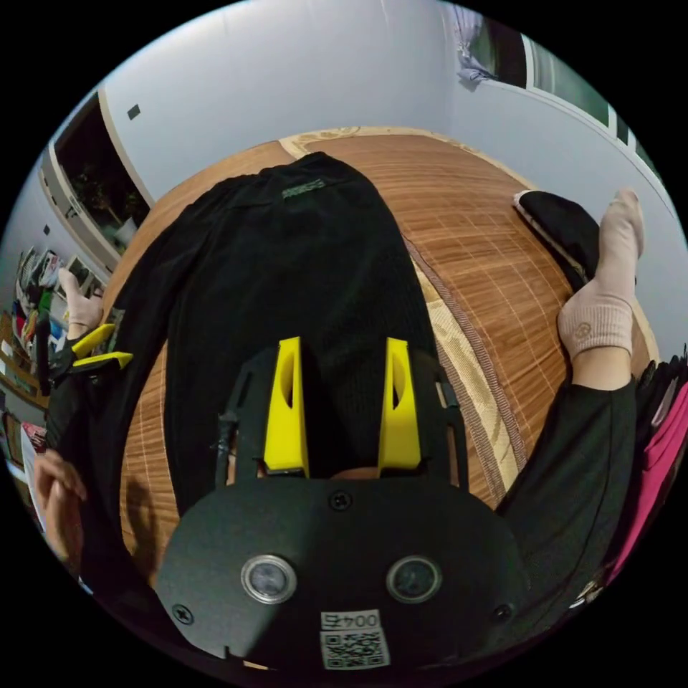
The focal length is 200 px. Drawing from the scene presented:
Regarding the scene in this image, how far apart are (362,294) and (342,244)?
9.2 centimetres

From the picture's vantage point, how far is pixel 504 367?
17.3 cm

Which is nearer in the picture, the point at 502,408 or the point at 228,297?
the point at 502,408

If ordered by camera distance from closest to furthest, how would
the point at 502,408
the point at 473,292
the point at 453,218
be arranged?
the point at 502,408 → the point at 473,292 → the point at 453,218

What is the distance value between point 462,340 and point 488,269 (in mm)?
132

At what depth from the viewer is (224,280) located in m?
0.247

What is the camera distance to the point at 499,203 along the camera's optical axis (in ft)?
1.011

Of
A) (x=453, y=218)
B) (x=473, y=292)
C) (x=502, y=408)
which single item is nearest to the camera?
(x=502, y=408)

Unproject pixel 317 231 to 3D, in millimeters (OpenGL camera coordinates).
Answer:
(-42, 173, -262)

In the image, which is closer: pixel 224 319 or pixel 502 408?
pixel 502 408

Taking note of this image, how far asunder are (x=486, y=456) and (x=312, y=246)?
31.8 centimetres

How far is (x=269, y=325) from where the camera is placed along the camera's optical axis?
8.24 inches

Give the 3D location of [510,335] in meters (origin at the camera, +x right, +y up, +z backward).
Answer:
(0.192, 0.017, -0.185)

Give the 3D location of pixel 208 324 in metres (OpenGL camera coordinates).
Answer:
(-0.175, 0.032, -0.219)

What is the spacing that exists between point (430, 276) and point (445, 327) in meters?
0.071

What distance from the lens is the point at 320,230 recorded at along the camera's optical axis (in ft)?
0.858

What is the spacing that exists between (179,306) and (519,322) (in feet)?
1.551

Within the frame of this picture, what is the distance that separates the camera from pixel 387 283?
8.21 inches

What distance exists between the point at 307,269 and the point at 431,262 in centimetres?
16.0

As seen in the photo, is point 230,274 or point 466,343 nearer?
point 466,343

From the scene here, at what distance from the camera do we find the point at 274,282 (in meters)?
0.234

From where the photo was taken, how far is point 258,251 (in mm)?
260

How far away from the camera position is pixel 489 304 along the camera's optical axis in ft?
0.661
